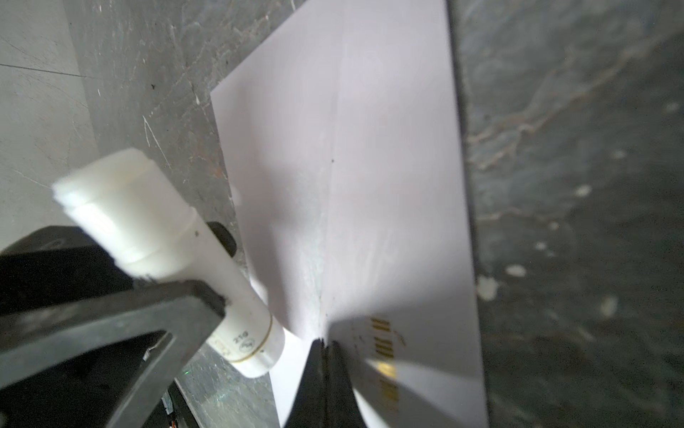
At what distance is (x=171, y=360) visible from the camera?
0.077 metres

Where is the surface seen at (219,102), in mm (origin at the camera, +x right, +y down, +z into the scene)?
(-54, -53, 121)

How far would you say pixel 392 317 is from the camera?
0.246 feet

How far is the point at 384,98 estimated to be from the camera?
64 mm

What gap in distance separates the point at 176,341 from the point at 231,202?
0.073 metres

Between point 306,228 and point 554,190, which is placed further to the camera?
point 306,228

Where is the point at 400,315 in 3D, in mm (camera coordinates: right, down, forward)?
(23, 29, 73)

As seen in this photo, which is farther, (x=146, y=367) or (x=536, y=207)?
(x=146, y=367)

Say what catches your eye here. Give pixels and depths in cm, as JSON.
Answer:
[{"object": "envelope", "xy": [370, 148], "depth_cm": 6.9}]

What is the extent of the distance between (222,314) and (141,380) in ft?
0.111

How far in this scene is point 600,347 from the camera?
0.046 m

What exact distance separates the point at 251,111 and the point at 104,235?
2.66 inches

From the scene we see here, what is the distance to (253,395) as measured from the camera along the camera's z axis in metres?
0.166

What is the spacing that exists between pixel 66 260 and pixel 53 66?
1.964 ft

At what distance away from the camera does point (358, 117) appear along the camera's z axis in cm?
7.0

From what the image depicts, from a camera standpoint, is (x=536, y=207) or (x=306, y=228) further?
(x=306, y=228)

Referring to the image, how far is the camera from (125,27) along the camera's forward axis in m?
0.194

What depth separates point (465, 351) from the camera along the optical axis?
0.062 meters
